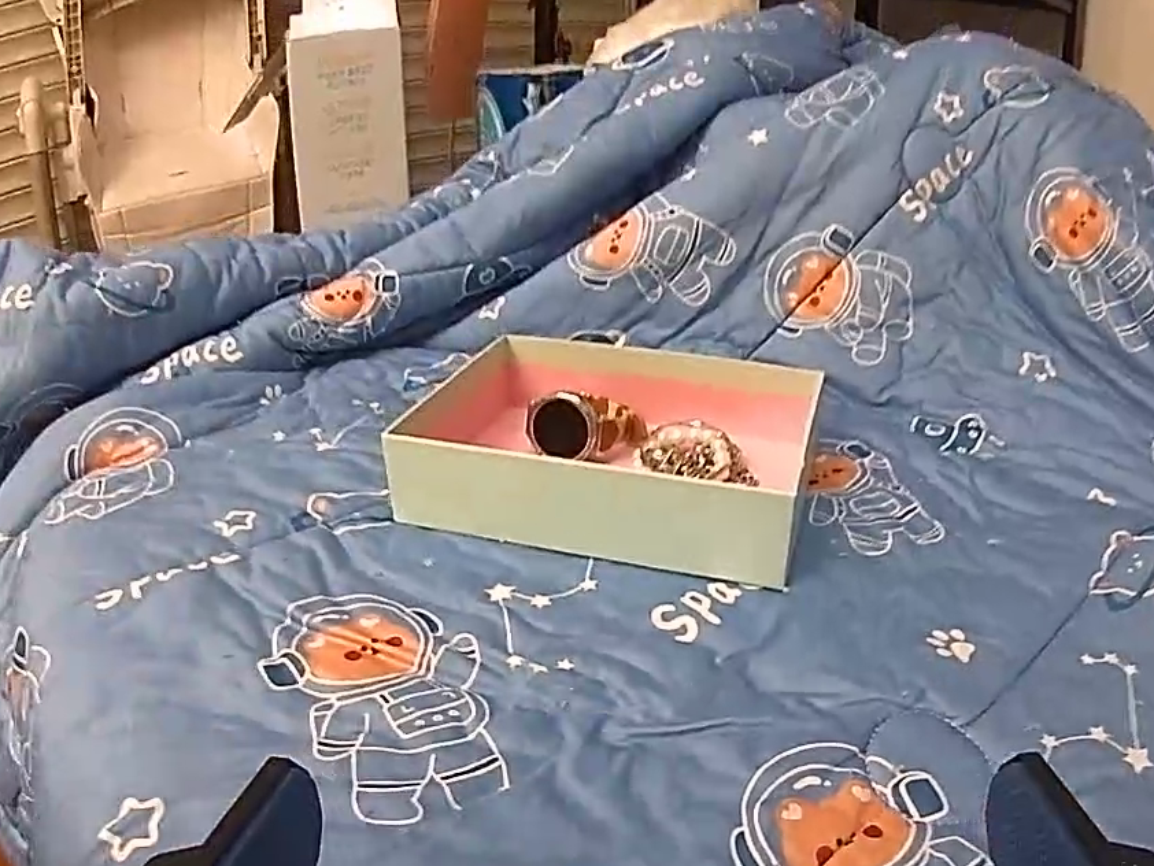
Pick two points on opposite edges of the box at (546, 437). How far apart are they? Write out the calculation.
Real size ≈ 21.7 cm
Endpoints: (407, 413), (802, 482)
Apparent size = √((802 - 407)² + (482 - 413)²) = 401 px
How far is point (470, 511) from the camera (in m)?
0.397
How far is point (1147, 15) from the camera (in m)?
1.055
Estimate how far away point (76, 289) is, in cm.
44.3
